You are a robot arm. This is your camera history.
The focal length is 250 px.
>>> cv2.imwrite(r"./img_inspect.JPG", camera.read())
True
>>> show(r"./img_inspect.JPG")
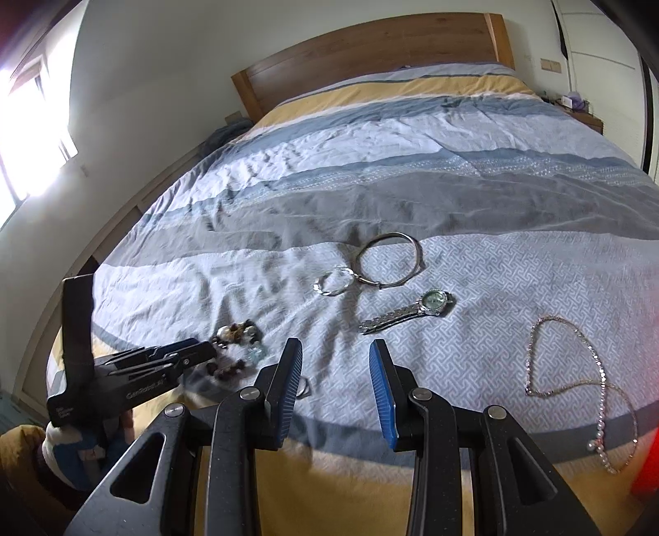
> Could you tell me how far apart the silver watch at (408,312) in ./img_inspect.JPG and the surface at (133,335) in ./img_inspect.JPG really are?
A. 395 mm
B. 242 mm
A. 395 mm
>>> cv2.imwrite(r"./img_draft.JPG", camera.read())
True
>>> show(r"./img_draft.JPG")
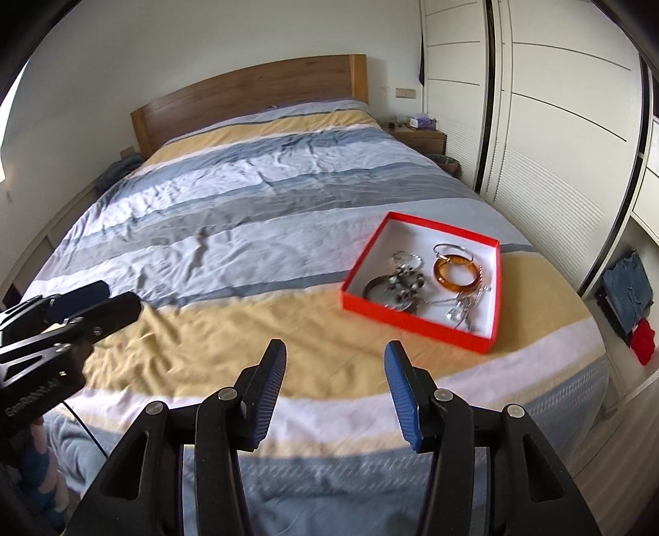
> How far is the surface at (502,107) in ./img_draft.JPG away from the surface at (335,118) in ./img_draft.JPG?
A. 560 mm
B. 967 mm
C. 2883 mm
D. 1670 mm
B. 967 mm
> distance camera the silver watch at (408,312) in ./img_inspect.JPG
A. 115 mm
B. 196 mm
B. 196 mm
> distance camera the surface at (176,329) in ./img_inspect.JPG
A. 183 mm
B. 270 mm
B. 270 mm
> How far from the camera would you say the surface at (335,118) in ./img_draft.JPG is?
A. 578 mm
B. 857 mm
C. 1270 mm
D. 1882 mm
C. 1270 mm
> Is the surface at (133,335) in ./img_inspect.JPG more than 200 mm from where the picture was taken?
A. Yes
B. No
A. Yes
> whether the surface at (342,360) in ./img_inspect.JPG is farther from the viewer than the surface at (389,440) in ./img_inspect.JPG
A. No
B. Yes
B. Yes
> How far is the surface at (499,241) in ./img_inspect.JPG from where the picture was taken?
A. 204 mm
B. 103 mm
A. 204 mm
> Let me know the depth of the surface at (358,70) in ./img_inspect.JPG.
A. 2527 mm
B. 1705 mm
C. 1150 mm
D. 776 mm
C. 1150 mm
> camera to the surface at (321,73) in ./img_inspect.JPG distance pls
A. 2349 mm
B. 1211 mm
B. 1211 mm
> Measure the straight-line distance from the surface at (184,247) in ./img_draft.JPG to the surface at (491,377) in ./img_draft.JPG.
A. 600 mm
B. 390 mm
A. 600 mm
